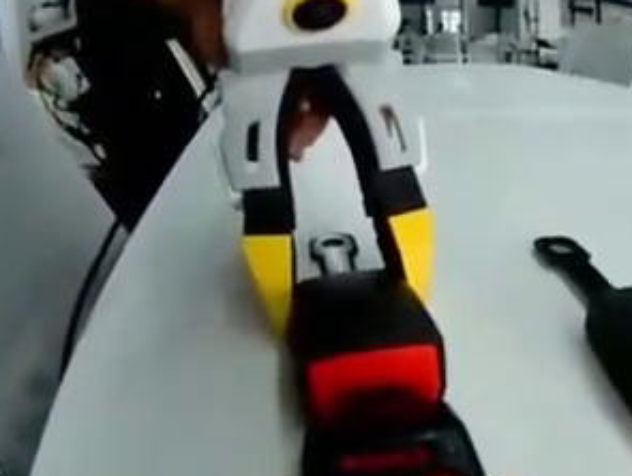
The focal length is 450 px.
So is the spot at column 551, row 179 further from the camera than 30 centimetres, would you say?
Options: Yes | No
Yes
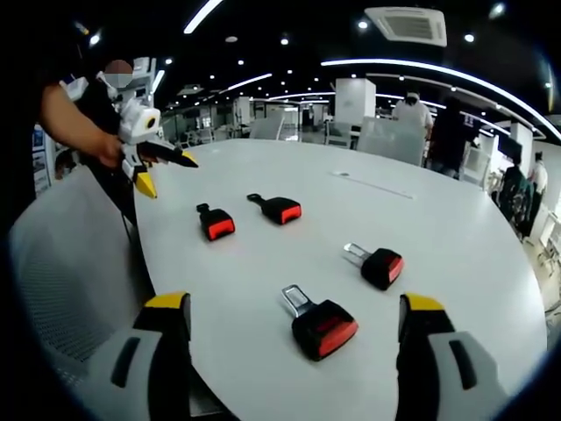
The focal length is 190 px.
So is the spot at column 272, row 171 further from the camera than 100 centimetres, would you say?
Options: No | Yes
No
